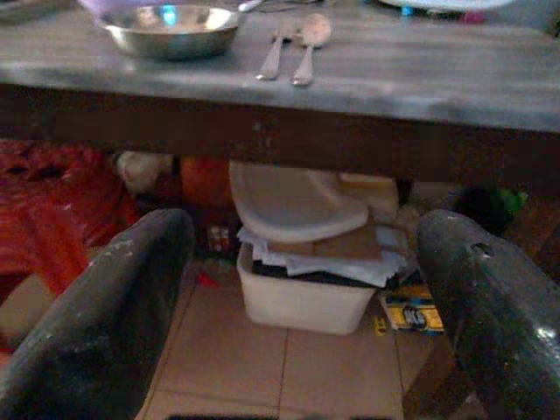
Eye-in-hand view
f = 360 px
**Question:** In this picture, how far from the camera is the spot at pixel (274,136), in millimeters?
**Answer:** 314 millimeters

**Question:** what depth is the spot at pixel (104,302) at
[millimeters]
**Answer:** 61 millimeters

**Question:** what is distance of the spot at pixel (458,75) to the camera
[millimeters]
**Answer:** 344 millimeters

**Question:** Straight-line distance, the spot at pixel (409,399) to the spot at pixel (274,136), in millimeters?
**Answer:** 707 millimeters

